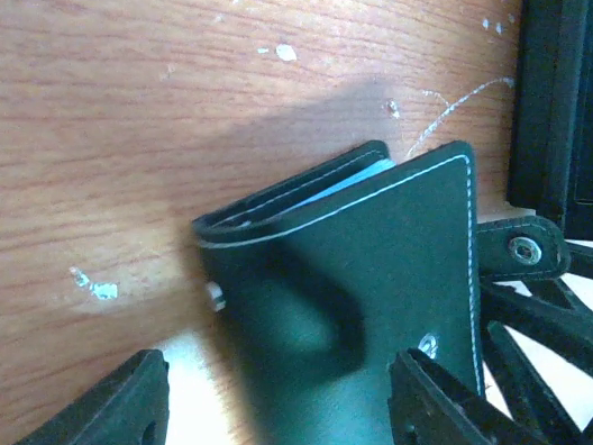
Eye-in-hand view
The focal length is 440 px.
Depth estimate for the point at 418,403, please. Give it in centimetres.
approx. 8.2 centimetres
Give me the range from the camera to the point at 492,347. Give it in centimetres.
approx. 15.2 centimetres
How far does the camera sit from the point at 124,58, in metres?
approx. 0.085 metres
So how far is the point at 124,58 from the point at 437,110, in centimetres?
approx. 11.8 centimetres
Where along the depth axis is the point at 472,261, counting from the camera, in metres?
approx. 0.124 metres
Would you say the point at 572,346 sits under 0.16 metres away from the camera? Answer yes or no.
yes
